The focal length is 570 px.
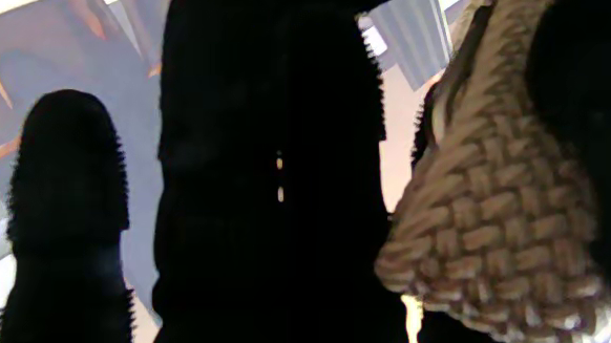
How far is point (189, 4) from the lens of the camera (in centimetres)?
8.8

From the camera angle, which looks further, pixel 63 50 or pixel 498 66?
pixel 63 50

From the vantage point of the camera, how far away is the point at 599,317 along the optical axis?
86 millimetres

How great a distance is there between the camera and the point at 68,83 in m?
0.356

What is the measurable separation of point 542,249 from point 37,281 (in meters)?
0.088

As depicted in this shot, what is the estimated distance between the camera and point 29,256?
110 millimetres

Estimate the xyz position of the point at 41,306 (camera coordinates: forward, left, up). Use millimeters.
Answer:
(106, 48, -24)

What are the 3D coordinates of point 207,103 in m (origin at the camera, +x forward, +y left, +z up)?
(0.089, 0.015, 0.011)

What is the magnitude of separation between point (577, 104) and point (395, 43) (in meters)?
0.487

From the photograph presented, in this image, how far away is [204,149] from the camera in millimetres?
90

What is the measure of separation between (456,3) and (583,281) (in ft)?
1.860

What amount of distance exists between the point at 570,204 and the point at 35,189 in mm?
93

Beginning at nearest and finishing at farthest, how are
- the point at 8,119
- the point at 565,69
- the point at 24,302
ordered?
the point at 565,69 < the point at 24,302 < the point at 8,119

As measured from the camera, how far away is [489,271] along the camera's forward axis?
3.37 inches

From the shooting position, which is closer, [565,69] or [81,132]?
[565,69]

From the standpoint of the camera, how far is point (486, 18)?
0.096 metres

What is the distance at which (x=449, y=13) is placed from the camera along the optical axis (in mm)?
597

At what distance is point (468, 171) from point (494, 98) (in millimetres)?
12

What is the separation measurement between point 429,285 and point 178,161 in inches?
1.73

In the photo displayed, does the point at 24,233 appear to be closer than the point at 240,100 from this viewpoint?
No

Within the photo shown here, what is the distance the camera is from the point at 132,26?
385 millimetres

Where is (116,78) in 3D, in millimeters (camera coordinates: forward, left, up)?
(375, 123, 61)

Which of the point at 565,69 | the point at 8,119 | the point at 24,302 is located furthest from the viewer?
the point at 8,119
